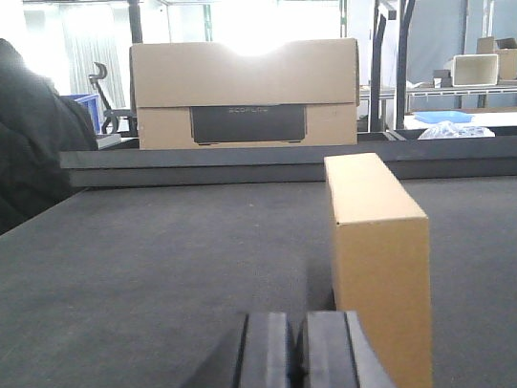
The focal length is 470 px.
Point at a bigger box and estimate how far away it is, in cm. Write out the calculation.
Position in the image: (204, 95)
Edge pixels: (135, 96), (356, 91)
Size in the image = √((356 − 135)² + (96 − 91)²) = 221 px
Actual size ≈ 48.1 cm
Distance from the camera = focal length × actual size ÷ size in the image = 470 × 48.1 ÷ 221 = 102.3 cm
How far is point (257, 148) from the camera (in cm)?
101.7
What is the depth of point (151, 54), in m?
1.01
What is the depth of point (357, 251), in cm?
28.1
